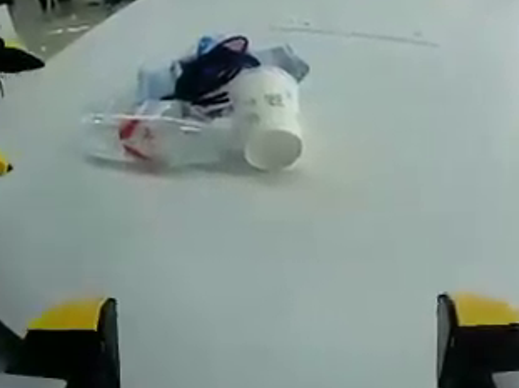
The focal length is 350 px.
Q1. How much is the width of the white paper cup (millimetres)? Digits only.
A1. 60

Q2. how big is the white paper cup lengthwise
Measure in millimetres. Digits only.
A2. 102

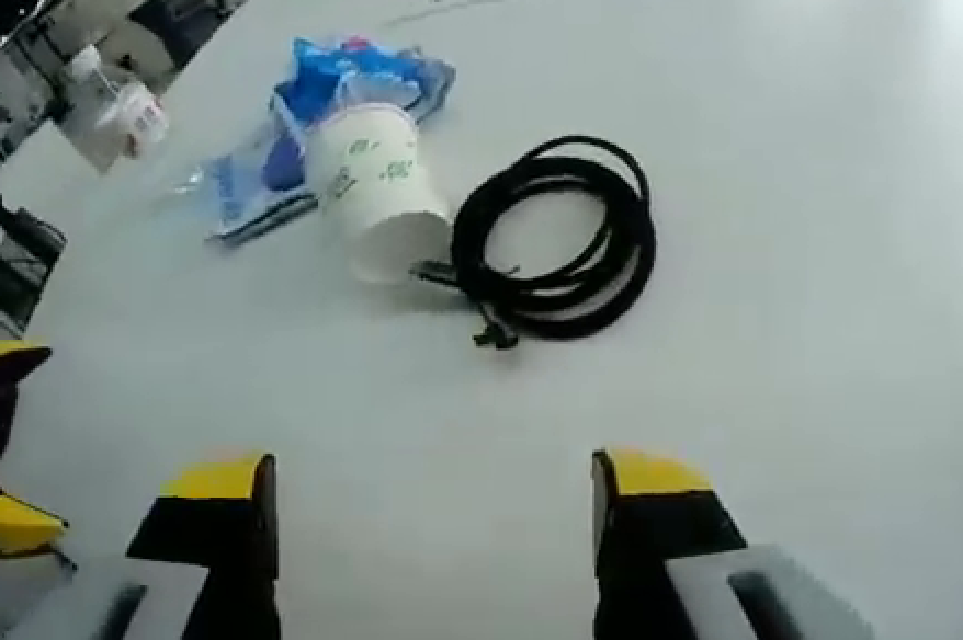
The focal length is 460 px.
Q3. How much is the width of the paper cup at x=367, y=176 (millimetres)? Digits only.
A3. 54

